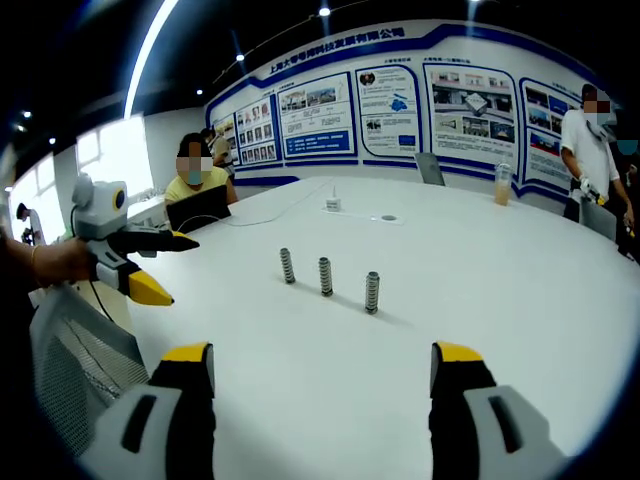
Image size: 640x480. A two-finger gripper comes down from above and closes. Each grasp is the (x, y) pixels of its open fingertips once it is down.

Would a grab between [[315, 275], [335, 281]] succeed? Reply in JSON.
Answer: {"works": true}

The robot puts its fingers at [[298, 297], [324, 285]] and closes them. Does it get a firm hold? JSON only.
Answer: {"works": false, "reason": "finger_hits_object"}

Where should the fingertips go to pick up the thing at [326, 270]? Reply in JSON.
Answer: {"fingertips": [[313, 284], [337, 273]]}

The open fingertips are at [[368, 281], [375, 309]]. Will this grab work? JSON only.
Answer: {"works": true}

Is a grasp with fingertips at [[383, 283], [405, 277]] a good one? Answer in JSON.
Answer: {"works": false, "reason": "misses"}

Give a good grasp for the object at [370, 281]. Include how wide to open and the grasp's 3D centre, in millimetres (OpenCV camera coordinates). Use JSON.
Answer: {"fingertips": [[350, 292], [394, 294]], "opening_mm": 55, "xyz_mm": [61, 58, 251]}

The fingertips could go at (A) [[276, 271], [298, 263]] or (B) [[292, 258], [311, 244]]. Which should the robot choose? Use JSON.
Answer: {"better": "A", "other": "misses"}

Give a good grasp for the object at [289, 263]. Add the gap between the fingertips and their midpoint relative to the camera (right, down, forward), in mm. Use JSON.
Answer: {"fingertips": [[276, 269], [298, 265]], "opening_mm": 35, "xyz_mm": [-55, 31, 321]}

